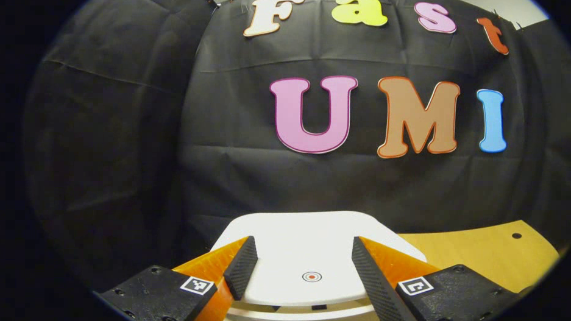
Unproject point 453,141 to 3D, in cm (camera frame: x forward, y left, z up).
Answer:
(46.3, -55.9, 6.4)

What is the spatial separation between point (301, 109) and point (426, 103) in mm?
420

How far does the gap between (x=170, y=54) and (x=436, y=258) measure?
1.22 meters

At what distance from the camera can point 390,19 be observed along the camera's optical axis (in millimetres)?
465

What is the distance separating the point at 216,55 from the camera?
69.0 cm

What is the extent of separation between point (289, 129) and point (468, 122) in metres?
0.65

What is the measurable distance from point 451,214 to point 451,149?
294mm

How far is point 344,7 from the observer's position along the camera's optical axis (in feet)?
1.69

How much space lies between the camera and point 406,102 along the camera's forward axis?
47.8cm

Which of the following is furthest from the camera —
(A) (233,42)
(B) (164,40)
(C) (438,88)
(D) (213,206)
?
(D) (213,206)

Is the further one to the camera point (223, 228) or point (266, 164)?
point (223, 228)

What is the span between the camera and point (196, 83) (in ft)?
2.38

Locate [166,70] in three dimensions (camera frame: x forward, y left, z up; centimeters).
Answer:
(55.8, 47.3, 37.4)

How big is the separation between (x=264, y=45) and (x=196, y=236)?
3.439 feet

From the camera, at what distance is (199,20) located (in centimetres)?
62.7

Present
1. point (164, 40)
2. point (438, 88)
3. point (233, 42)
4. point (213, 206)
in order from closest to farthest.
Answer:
point (438, 88)
point (164, 40)
point (233, 42)
point (213, 206)

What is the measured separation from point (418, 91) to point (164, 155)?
944 mm

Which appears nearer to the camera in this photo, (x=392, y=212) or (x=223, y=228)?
(x=392, y=212)

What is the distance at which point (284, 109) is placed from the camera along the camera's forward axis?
626mm

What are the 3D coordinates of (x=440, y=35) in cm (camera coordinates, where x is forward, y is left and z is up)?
(39.4, -57.4, 53.7)

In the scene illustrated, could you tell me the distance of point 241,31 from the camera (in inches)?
25.59

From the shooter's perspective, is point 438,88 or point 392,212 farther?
point 392,212

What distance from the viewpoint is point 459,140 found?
45.4cm
